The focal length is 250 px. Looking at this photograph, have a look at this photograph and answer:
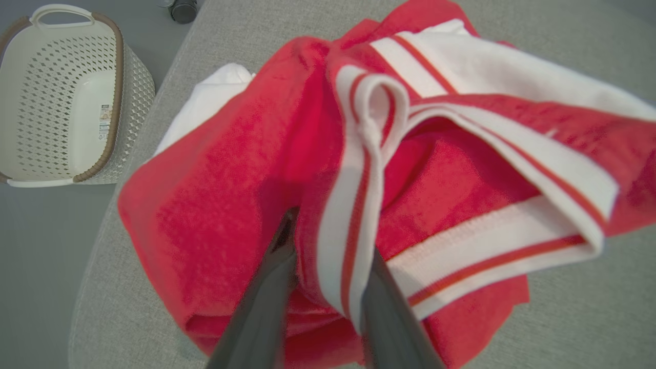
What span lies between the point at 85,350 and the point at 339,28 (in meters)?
0.30

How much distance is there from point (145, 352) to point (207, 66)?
0.21 m

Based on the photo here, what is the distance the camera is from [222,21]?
0.20 meters

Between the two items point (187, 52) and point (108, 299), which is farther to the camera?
point (187, 52)

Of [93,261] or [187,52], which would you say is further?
[187,52]

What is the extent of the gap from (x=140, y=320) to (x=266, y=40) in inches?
8.76

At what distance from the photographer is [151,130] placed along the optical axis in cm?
18.8

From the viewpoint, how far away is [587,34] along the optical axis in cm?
20.8

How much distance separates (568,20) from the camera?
209 mm

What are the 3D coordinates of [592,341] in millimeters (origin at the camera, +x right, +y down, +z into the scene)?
(190, 104, 166)

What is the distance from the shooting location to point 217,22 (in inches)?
7.92

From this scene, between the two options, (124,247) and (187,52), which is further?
(187,52)

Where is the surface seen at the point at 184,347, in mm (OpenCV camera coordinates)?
(-94, 101, 163)

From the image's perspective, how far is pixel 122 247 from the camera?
0.17 m

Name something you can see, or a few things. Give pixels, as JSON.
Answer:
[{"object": "garment", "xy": [231, 179]}, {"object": "white perforated laundry basket", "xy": [67, 92]}]

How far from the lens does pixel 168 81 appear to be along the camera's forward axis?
0.20 m

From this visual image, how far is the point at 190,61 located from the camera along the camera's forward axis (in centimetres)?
19.8

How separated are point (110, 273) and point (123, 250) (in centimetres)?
1.9
